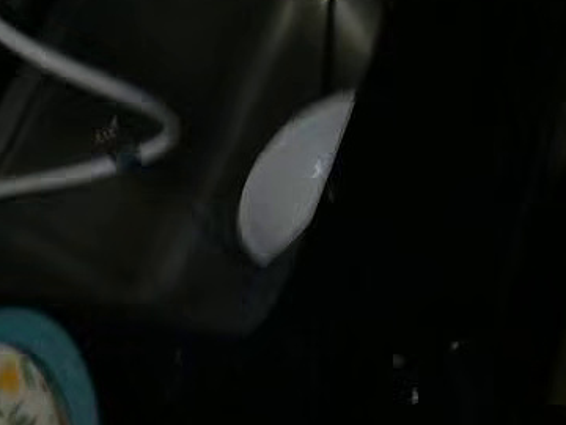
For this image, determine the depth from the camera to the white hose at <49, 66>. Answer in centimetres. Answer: 37.3 centimetres
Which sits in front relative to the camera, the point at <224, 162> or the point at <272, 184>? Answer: The point at <272, 184>
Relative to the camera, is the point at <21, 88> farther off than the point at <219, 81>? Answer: No
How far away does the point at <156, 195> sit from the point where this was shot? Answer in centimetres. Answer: 55.9 centimetres
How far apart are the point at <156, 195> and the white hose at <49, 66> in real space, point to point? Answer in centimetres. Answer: 19.9 centimetres
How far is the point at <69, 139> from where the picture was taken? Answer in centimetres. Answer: 53.1 centimetres
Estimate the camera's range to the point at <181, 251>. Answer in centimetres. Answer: 55.2 centimetres
